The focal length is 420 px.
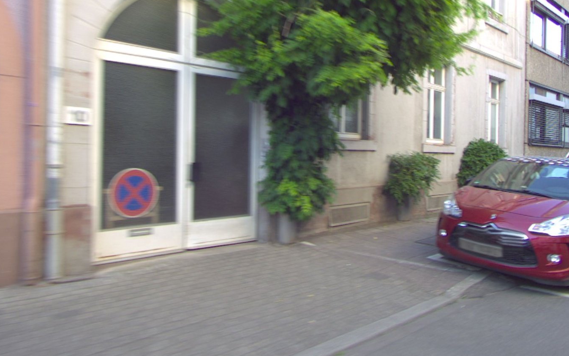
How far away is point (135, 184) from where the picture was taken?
520 cm

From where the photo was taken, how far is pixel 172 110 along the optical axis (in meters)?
5.51

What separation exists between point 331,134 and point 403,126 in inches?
105

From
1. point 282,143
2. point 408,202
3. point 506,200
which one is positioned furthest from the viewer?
point 408,202

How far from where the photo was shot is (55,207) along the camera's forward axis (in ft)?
14.1

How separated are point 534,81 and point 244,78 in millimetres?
11699

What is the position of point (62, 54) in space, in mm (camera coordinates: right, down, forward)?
(-2379, -1275, 4390)

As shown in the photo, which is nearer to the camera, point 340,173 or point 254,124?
point 254,124

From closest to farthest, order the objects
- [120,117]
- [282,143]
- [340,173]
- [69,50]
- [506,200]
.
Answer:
[69,50] → [506,200] → [282,143] → [340,173] → [120,117]

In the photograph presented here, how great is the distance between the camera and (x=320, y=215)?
23.4 feet

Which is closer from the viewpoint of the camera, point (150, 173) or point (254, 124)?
point (150, 173)

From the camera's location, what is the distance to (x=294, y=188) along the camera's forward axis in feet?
19.8

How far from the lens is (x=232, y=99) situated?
6.21 m

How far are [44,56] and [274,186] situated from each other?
3400 mm

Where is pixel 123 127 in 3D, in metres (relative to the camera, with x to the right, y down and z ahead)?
(-4.98, -1.50, 12.80)

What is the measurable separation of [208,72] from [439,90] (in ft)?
21.9

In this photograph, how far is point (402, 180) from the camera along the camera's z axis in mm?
8103

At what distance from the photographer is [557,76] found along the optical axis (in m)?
14.8

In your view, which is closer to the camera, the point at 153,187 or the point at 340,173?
the point at 153,187

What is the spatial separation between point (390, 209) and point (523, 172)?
292cm

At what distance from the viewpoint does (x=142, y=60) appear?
5.24m

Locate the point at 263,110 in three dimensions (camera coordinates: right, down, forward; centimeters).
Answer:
(-32, -101, 652)

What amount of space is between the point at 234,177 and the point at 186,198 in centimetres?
84
